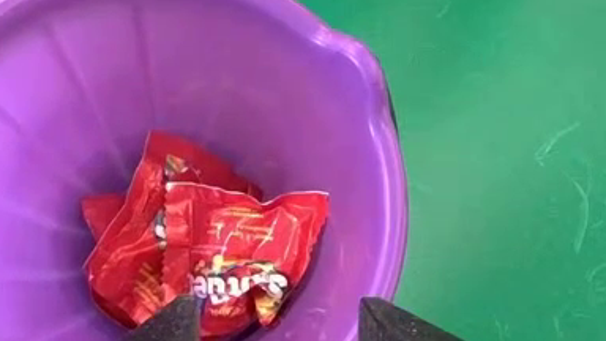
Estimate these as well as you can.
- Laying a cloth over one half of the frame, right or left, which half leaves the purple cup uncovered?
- right
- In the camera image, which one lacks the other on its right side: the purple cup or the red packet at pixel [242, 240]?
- the red packet
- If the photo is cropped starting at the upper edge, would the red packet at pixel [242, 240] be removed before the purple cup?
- no
